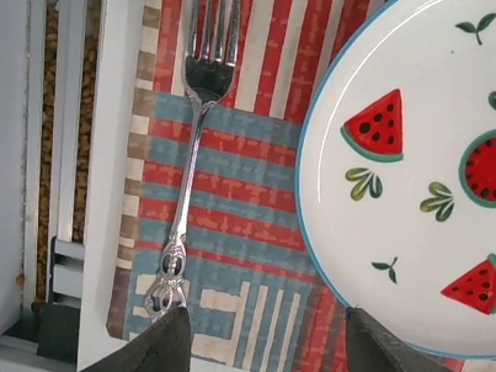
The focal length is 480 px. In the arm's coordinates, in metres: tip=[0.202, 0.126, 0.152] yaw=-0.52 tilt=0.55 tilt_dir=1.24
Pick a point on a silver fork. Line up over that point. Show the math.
Silver fork: at (208, 73)
Spot straight below the gripper: (295, 214)
Offset right in the picture ≈ -0.046 m
Offset up in the picture ≈ 0.076 m
Picture right, in the arm's axes = (cos(yaw), sin(yaw)) = (cos(-0.52), sin(-0.52)) = (0.868, -0.497)
Picture up, in the arm's axes = (-sin(yaw), cos(yaw)) = (0.497, 0.868)
Move = offset right * picture right + offset up * picture up = -0.046 * (0.868, -0.497) + 0.076 * (0.497, 0.868) = (-0.002, 0.089) m
Goal = tip + move = (0.202, 0.126) + (-0.002, 0.089) = (0.200, 0.215) m
Distance to move = sqrt((-0.002)^2 + 0.089^2) = 0.089 m
Lined up to begin with (within 0.02 m)? 0.089 >= 0.02, so no
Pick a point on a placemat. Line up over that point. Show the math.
Placemat: at (265, 314)
Spot straight below the gripper: (295, 214)
Offset right in the picture ≈ -0.018 m
Offset up in the picture ≈ -0.065 m
Picture right, in the arm's axes = (cos(yaw), sin(yaw)) = (cos(-0.52), sin(-0.52)) = (0.868, -0.497)
Picture up, in the arm's axes = (-sin(yaw), cos(yaw)) = (0.497, 0.868)
Move = offset right * picture right + offset up * picture up = -0.018 * (0.868, -0.497) + (-0.065) * (0.497, 0.868) = (-0.048, -0.047) m
Goal = tip + move = (0.202, 0.126) + (-0.048, -0.047) = (0.154, 0.079) m
Distance to move = sqrt((-0.048)^2 + (-0.047)^2) = 0.067 m
Lined up to begin with (within 0.02 m)? 0.067 >= 0.02, so no
